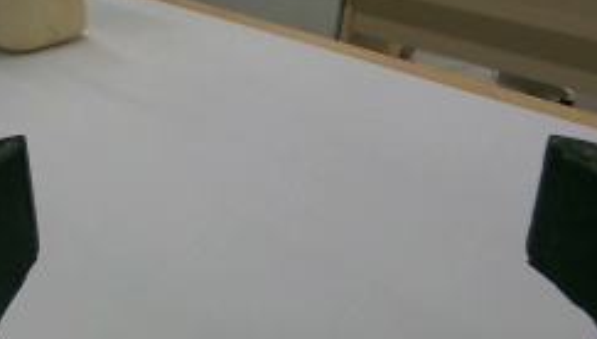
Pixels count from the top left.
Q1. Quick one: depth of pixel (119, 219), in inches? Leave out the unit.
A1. 9.2

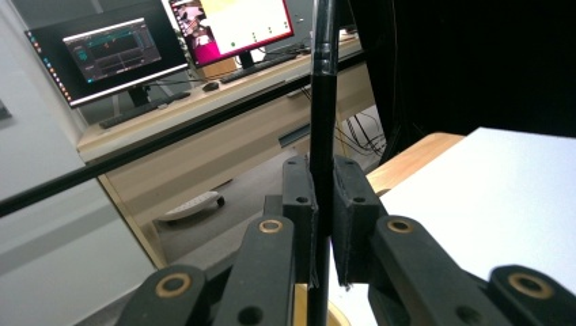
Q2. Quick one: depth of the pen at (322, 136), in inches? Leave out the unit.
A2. 3.7

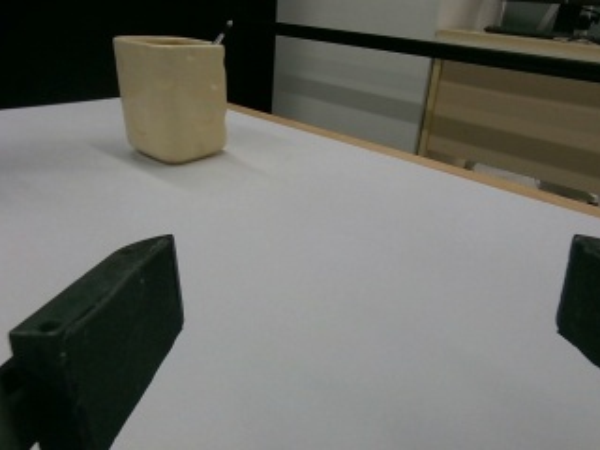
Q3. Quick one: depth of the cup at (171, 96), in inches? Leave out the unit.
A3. 14.9

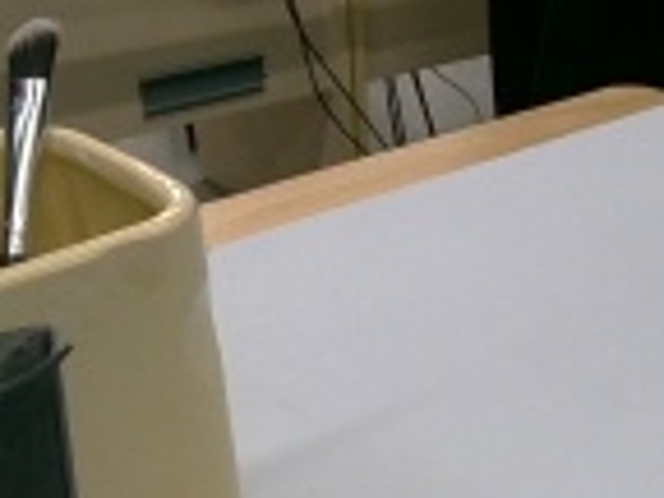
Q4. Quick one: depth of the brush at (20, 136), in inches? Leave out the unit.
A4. 8.9

